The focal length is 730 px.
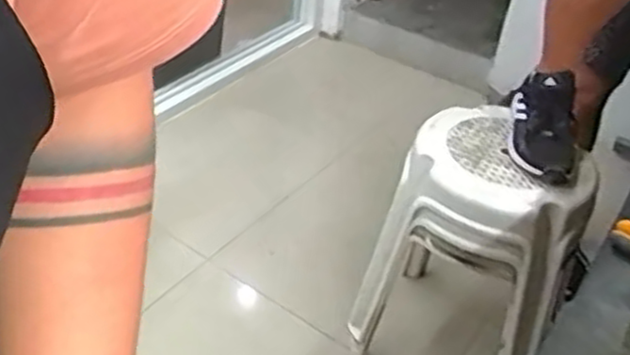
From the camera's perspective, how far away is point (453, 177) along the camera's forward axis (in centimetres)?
126.3

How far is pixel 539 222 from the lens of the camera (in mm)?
1214

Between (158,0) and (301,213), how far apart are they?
1955mm

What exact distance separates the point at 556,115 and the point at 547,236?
0.233 m

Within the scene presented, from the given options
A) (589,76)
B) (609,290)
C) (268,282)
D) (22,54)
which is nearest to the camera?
(22,54)

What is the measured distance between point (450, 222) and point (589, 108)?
0.549 meters

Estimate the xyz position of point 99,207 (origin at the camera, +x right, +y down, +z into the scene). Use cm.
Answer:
(-10.6, 1.5, 35.5)

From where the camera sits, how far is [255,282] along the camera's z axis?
1756mm

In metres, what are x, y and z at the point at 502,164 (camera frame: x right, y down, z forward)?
(0.322, -0.024, 1.284)

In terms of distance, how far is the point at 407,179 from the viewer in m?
1.342

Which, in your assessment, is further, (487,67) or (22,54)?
(487,67)

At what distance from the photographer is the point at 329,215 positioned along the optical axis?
2.218 metres

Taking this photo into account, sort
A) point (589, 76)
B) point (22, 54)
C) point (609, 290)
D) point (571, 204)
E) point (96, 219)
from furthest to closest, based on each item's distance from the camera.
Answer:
point (589, 76), point (571, 204), point (609, 290), point (96, 219), point (22, 54)

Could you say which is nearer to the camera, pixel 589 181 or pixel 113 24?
pixel 113 24

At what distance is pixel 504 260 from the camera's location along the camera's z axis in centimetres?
125.1

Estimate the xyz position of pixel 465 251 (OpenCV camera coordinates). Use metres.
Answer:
(0.256, 0.126, 1.280)

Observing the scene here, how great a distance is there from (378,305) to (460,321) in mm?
284

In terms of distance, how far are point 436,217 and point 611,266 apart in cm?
52.1

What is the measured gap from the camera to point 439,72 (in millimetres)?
2525

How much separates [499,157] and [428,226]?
173 mm

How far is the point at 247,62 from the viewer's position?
2.705 m

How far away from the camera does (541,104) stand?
4.329 ft

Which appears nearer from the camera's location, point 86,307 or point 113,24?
point 113,24
